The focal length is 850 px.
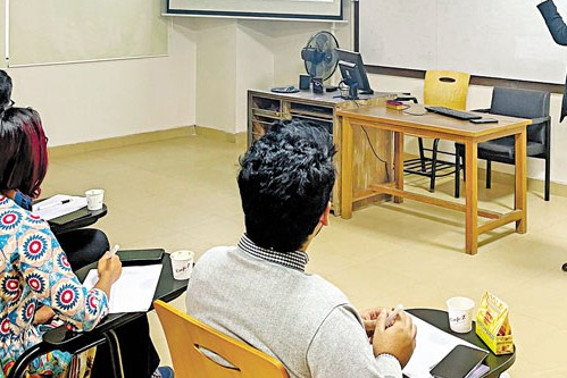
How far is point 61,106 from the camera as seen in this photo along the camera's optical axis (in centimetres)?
692

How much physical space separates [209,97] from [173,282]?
18.4 ft

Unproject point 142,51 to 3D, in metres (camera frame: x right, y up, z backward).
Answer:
(-1.22, 1.19, -7.39)

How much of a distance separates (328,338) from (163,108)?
638 cm

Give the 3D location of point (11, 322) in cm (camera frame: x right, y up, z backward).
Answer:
(-61, -30, -193)

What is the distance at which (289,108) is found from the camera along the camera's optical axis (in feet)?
18.4

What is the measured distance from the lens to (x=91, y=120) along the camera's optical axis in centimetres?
716

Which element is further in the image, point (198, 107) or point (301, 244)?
point (198, 107)

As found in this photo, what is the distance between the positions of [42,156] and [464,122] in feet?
10.1

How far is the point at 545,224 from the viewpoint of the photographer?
503 cm

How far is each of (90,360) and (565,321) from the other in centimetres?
220

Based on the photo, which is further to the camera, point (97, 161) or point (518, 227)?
point (97, 161)

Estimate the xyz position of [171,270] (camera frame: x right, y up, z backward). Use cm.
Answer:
(-31, -23, -236)

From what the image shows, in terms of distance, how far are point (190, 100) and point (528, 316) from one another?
4881 mm

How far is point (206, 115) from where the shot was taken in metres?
7.81

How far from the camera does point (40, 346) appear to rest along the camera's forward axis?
1822mm

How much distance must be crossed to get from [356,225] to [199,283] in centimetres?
338

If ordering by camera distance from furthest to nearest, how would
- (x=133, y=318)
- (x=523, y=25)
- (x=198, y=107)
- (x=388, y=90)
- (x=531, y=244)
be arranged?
(x=198, y=107) → (x=388, y=90) → (x=523, y=25) → (x=531, y=244) → (x=133, y=318)

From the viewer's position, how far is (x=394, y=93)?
5741mm

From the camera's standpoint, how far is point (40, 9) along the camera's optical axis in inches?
262

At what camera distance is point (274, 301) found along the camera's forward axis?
5.08 feet

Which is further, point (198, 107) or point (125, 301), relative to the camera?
point (198, 107)

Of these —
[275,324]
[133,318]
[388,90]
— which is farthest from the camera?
[388,90]
